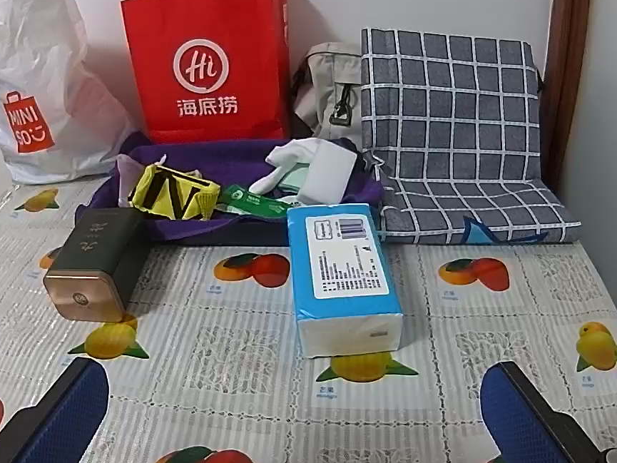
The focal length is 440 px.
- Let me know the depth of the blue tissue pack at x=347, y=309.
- 35.4 cm
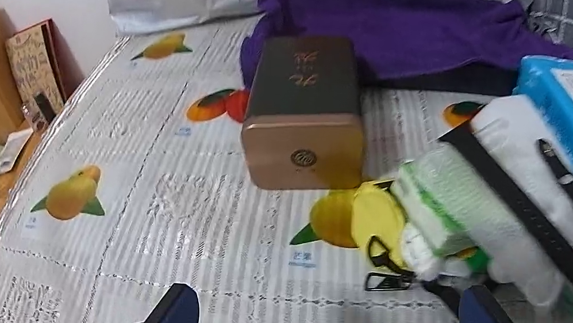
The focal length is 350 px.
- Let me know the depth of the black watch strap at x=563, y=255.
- 16.9 cm
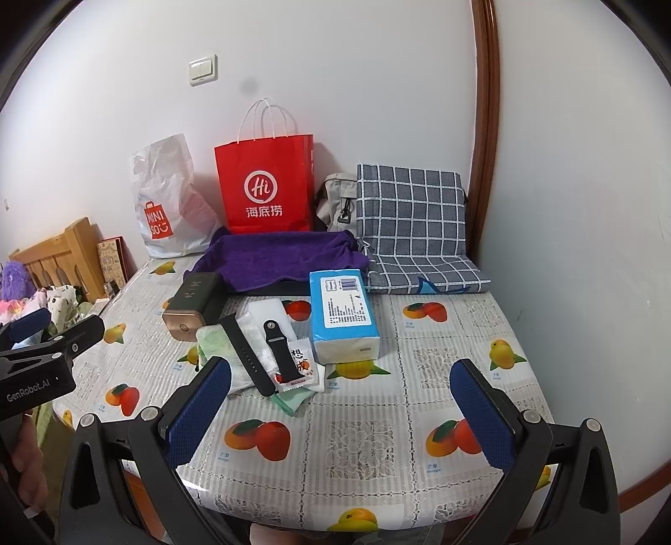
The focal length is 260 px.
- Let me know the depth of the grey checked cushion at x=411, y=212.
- 56.3 cm
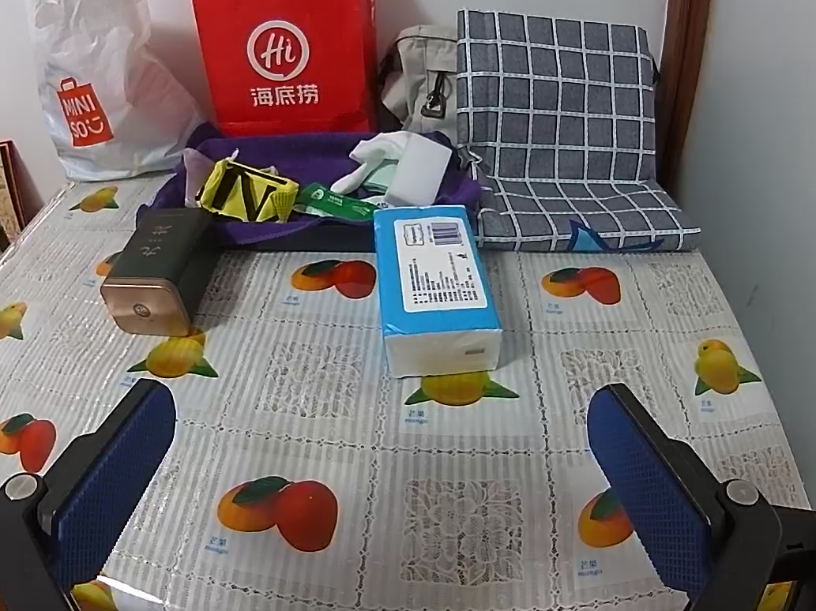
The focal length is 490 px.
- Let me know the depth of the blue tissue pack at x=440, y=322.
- 35.3 cm
